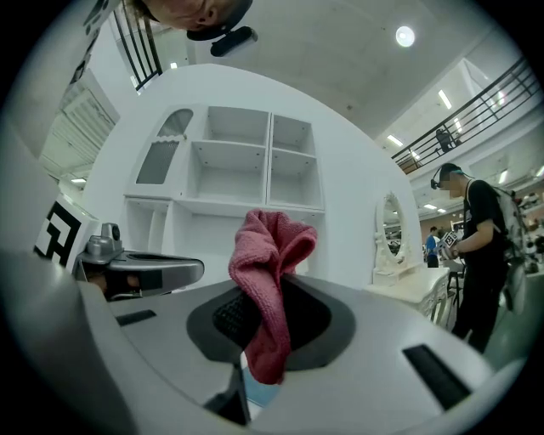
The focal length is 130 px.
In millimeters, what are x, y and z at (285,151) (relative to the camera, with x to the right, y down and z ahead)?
(54, -330, 633)

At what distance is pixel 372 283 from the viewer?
2.712 feet

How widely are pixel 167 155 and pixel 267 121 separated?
0.638 metres

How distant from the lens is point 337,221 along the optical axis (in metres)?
0.873

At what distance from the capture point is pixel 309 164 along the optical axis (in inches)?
28.68

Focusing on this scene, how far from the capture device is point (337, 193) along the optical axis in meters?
0.931

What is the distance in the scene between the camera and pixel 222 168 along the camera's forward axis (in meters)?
0.785

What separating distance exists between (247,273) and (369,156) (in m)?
1.711

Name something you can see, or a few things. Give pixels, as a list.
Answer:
- cloth (270, 285)
- headset (435, 183)

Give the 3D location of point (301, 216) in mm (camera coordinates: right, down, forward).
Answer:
(139, 11, 665)

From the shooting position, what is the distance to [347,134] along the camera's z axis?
47.01 inches

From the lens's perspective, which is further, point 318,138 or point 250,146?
point 318,138

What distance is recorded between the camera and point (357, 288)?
79.7 cm

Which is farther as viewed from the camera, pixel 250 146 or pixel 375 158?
pixel 375 158

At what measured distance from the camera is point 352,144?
1.167 meters

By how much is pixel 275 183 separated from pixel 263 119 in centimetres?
44.9

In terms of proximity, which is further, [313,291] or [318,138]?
[318,138]

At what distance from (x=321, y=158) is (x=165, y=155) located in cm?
106.8
